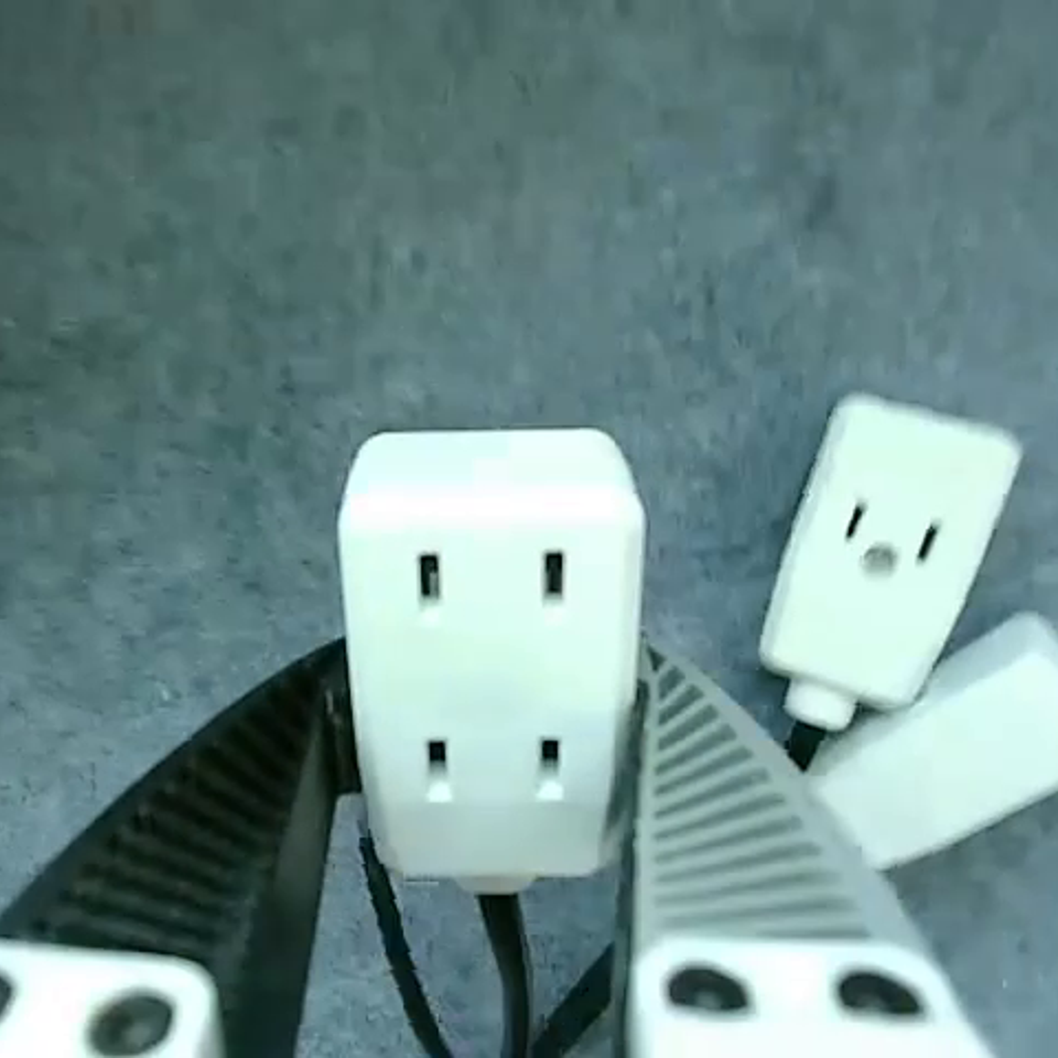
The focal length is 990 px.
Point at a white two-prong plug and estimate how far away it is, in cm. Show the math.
Location: (490, 541)
Edge pixels: (349, 661), (635, 661)
Size in the image = 635 - 349 = 286 px
Actual size ≈ 3.1 cm
Distance = focal length · actual size / size in the image = 990 · 3.1 / 286 = 10.7 cm
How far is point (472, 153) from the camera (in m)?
0.187
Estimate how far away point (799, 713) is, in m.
0.179
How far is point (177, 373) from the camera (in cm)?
21.7
